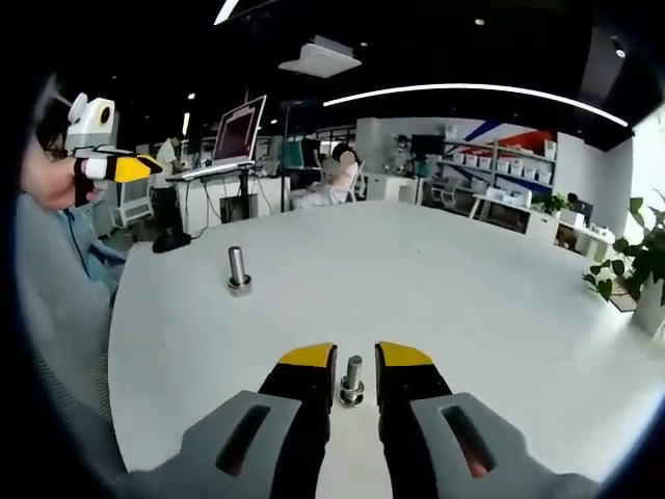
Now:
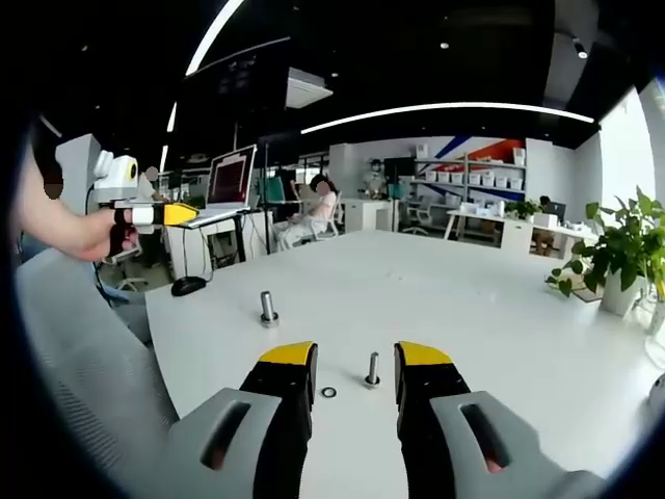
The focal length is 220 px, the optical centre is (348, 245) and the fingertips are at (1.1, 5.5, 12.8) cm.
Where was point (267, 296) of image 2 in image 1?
[236, 253]
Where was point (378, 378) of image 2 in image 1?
[361, 383]
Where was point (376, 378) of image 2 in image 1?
[359, 384]
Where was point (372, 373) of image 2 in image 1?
[352, 380]
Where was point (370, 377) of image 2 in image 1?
[349, 384]
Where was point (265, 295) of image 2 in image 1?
[234, 251]
